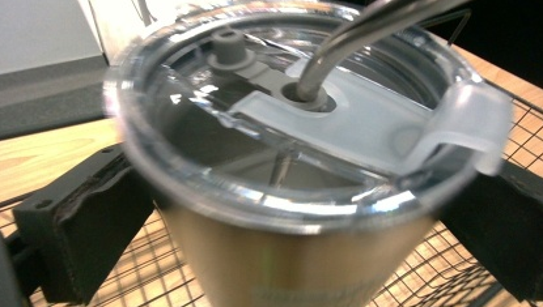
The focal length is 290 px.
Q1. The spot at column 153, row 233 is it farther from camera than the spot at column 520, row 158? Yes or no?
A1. no

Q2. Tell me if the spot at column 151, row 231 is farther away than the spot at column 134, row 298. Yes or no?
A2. yes

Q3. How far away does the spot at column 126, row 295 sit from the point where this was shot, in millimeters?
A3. 183 millimeters

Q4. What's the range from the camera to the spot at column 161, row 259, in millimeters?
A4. 199 millimeters

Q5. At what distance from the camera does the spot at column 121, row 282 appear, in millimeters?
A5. 188 millimeters

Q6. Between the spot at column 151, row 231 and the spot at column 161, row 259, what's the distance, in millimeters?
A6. 24 millimeters

